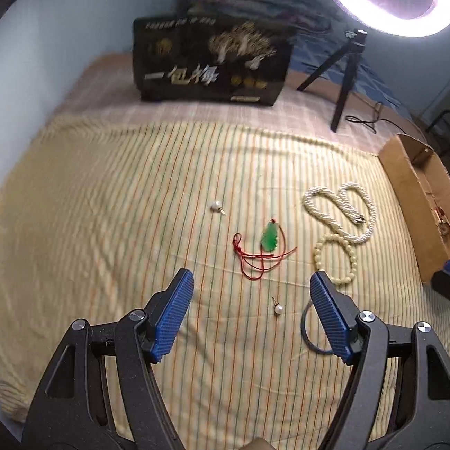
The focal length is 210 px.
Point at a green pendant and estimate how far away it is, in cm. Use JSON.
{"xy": [269, 239], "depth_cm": 22.7}
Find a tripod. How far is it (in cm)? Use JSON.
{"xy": [350, 47], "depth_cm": 24.5}
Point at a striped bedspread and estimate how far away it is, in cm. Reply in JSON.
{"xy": [102, 210], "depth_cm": 19.5}
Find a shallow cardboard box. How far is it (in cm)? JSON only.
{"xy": [417, 188], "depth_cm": 24.9}
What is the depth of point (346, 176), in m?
0.295
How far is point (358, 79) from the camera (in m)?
0.593
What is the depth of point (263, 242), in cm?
22.4
